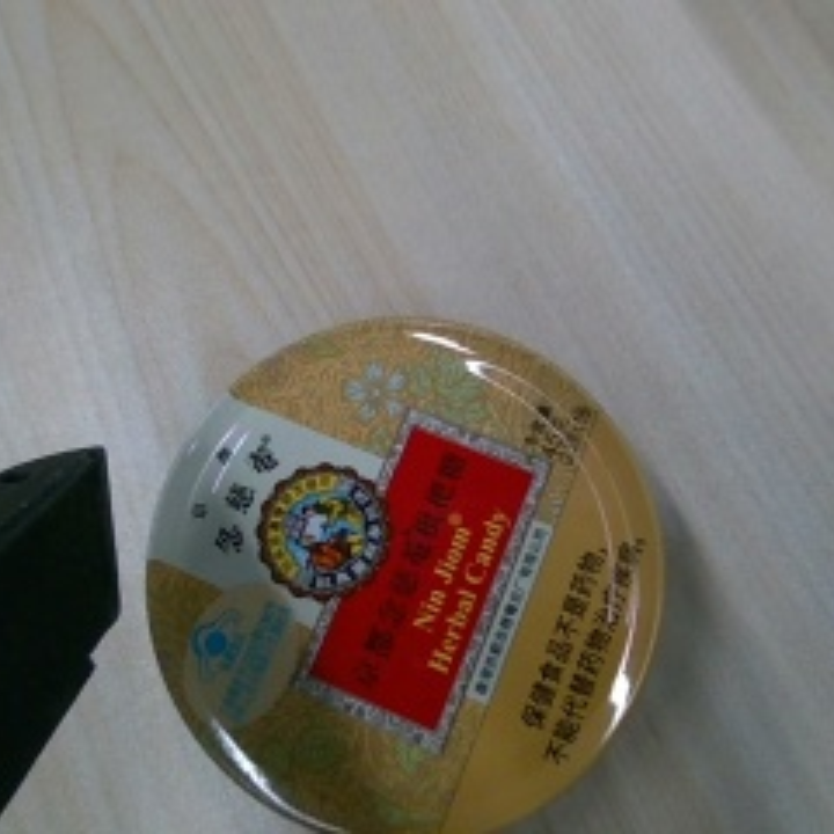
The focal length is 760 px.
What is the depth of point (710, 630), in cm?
11.9
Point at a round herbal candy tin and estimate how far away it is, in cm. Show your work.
Location: (404, 561)
Edges: (147, 575), (661, 575)
Apparent size = 661 - 147 = 514 px
Physical size ≈ 6.9 cm
Depth = focal length × physical size / apparent size = 760 × 6.9 / 514 = 10.2 cm
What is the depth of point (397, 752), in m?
0.096
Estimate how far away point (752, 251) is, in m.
0.131
